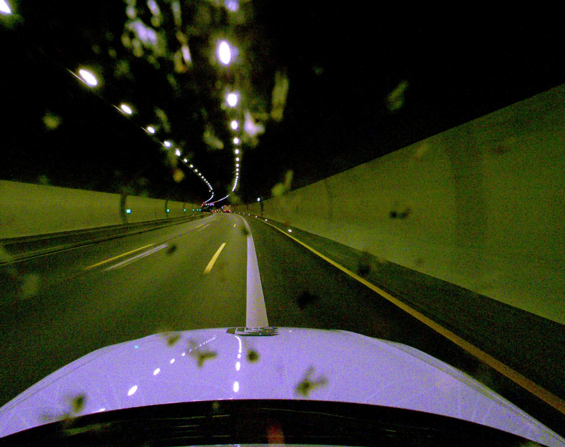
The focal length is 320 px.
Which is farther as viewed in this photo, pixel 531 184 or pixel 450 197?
pixel 450 197

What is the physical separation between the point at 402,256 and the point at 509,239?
323 cm

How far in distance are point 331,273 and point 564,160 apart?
444 cm

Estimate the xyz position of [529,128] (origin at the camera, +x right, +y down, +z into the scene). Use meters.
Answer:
(3.49, -1.35, 4.89)

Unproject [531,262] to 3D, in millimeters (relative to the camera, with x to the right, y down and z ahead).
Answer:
(3568, 543, 5071)

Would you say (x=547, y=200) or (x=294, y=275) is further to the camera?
(x=294, y=275)

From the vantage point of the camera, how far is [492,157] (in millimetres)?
5715

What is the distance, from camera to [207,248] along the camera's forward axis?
12082 millimetres

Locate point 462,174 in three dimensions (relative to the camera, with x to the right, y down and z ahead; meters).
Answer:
(3.40, -0.94, 6.45)

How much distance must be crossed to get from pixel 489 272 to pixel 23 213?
2089 centimetres

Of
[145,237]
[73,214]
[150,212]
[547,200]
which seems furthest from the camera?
[150,212]

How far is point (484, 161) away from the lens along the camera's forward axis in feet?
19.3

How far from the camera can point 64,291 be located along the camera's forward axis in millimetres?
5735

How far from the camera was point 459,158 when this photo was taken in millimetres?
6430

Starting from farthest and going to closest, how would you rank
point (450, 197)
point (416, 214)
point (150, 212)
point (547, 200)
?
point (150, 212)
point (416, 214)
point (450, 197)
point (547, 200)

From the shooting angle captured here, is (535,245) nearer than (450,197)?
Yes

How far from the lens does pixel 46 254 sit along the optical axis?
10417 mm

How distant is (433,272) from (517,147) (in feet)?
9.95

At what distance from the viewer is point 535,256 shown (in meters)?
5.03

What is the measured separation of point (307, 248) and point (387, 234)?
131 inches

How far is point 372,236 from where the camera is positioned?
10791 millimetres

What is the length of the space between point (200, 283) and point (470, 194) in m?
5.52

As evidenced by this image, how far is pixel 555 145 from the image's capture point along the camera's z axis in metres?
4.60
